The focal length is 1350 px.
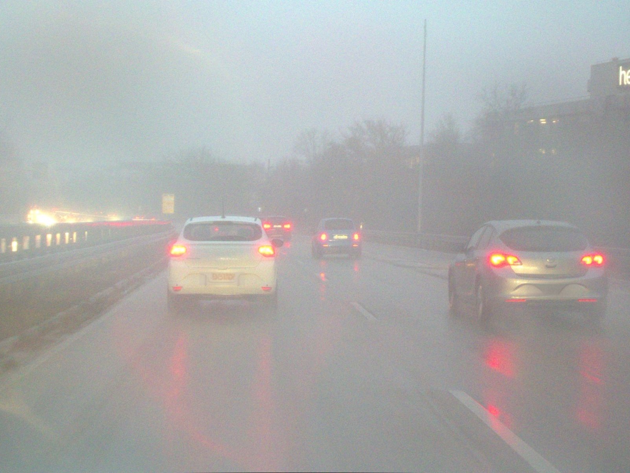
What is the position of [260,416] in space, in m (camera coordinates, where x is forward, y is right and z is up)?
(19.75, -0.80, -2.62)

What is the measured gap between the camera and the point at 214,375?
19671 mm

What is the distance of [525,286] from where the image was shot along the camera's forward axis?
1787cm

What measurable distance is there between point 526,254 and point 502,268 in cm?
39

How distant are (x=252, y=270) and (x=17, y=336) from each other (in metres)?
5.00

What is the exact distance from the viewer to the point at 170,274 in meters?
19.7

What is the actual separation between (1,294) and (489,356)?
288 inches

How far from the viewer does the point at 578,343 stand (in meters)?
17.7

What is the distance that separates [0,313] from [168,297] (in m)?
2.53

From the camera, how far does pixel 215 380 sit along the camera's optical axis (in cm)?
1967

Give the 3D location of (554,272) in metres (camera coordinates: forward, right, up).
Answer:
(17.82, 3.16, -0.48)

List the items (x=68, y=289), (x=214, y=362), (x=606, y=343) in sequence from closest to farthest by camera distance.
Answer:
(x=606, y=343) → (x=214, y=362) → (x=68, y=289)

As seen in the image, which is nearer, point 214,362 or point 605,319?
point 605,319

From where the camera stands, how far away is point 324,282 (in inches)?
781

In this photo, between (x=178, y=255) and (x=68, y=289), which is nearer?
(x=178, y=255)

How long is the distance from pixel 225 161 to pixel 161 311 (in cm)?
238

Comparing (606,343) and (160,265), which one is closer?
(606,343)

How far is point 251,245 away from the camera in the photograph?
1978cm

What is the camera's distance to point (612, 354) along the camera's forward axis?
1772 centimetres

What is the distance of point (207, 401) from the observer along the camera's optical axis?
19.7 meters

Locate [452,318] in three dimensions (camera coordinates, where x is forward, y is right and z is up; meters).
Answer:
(17.96, 1.83, -1.08)

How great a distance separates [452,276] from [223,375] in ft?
12.7

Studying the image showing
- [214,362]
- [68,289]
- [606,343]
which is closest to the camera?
[606,343]
